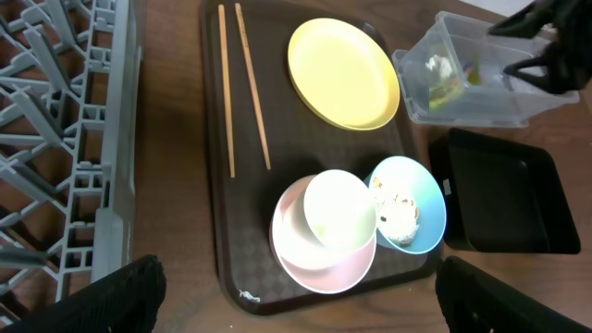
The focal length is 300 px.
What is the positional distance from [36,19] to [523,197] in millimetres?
736

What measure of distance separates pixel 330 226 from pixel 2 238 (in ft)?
0.87

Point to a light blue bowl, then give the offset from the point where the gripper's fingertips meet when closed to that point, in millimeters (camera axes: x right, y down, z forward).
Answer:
[416, 189], offset (165, -4, 321)

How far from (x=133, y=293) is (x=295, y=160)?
295 mm

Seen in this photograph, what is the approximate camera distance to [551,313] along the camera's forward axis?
0.06 meters

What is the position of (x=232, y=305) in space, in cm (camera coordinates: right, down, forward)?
(-6.5, 13.6, 29.3)

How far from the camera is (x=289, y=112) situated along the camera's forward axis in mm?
390

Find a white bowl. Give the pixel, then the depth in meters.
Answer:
(338, 209), 0.274 meters

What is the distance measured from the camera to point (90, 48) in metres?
0.30

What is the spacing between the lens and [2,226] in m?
0.23

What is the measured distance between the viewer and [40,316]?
61 millimetres

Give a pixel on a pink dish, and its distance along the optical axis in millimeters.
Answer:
(335, 278), 308 millimeters

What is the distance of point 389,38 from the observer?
20.86 inches

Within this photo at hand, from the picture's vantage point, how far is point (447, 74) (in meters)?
0.43

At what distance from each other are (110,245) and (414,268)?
35.4 centimetres

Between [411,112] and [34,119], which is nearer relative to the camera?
[34,119]

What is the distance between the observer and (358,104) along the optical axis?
44.2 centimetres

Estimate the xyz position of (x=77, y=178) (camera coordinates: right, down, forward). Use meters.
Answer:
(-0.195, 0.009, 0.262)

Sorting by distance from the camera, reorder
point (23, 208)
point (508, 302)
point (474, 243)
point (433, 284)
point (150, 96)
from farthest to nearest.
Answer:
point (474, 243) > point (433, 284) > point (150, 96) > point (23, 208) > point (508, 302)
